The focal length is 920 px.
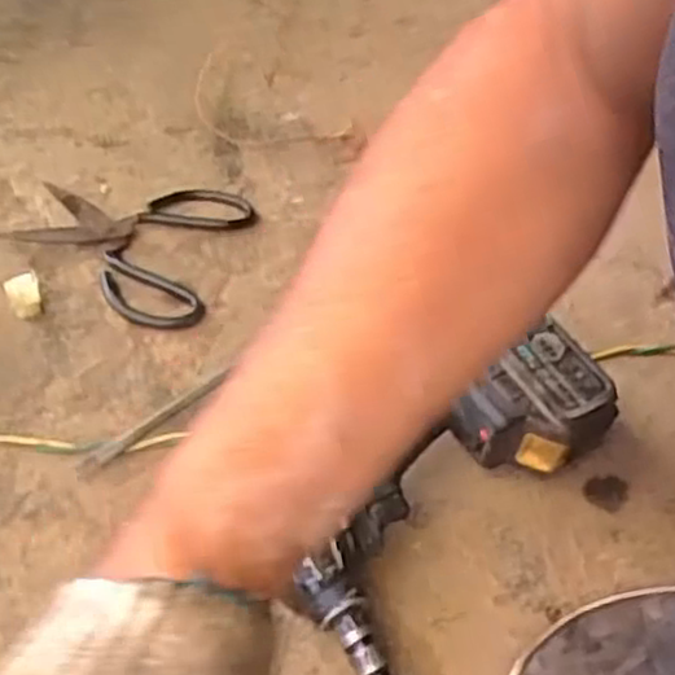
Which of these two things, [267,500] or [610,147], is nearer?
[267,500]

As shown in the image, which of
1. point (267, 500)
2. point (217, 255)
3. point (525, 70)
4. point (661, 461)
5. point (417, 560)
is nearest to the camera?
point (267, 500)

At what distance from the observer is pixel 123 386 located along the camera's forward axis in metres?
0.658

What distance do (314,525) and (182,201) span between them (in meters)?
0.528

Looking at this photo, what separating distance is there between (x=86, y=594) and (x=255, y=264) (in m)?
0.508

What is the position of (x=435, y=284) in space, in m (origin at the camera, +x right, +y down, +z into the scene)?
(0.034, -0.018, 0.318)

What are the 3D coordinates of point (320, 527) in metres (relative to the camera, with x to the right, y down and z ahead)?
(-0.006, 0.065, 0.314)

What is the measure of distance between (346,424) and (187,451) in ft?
0.176

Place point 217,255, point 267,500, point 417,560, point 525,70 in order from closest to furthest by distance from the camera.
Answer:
point 267,500 → point 525,70 → point 417,560 → point 217,255

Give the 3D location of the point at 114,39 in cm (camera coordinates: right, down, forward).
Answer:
(-23.1, -30.9, 97.6)

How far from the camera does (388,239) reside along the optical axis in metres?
0.315

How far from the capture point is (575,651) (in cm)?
50.0

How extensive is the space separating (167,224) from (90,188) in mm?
86

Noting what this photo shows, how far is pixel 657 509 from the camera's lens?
2.016ft

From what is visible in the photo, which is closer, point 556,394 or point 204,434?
point 204,434

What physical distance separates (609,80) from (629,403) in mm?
399

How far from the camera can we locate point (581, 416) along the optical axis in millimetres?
570

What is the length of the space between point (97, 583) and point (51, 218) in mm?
550

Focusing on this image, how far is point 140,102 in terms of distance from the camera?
88.1cm

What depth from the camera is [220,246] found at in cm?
76.0

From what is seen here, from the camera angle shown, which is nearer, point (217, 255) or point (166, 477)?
point (166, 477)

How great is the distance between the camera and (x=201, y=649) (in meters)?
0.257

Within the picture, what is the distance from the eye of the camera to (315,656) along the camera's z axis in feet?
1.717
